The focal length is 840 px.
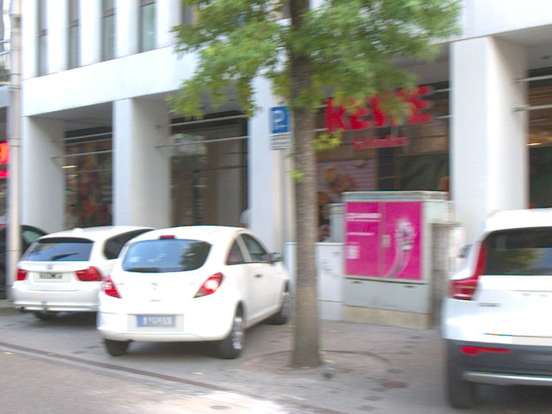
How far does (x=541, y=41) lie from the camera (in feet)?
39.5

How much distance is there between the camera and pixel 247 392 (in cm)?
813

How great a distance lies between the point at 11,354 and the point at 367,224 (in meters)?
5.18

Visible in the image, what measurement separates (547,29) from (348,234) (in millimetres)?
3750

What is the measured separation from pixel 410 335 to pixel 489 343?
4.27m

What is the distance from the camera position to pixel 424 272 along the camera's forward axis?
37.6ft

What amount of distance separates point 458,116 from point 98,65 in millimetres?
8900

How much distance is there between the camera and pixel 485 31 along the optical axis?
11.6m

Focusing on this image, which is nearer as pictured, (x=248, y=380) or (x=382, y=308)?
(x=248, y=380)

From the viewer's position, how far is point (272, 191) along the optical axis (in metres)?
14.3

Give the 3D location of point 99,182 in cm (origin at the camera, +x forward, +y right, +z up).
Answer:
(2399, -513, 66)

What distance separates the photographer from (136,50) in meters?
17.1

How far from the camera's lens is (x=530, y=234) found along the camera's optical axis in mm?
6926

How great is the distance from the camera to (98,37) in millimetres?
18055

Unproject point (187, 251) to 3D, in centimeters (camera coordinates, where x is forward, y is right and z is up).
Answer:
(962, -103, -49)

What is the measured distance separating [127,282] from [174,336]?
33.7 inches

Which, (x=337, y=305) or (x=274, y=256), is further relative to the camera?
(x=337, y=305)

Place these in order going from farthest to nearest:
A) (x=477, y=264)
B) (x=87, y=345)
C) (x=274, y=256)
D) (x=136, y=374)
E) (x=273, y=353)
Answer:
(x=274, y=256), (x=87, y=345), (x=273, y=353), (x=136, y=374), (x=477, y=264)

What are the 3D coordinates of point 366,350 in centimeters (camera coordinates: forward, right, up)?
(995, 106, -161)

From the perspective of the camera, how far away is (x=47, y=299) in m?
12.3

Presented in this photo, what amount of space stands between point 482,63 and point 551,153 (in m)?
3.87

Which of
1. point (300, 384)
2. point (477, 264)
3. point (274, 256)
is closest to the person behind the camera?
point (477, 264)

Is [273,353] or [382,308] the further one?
[382,308]
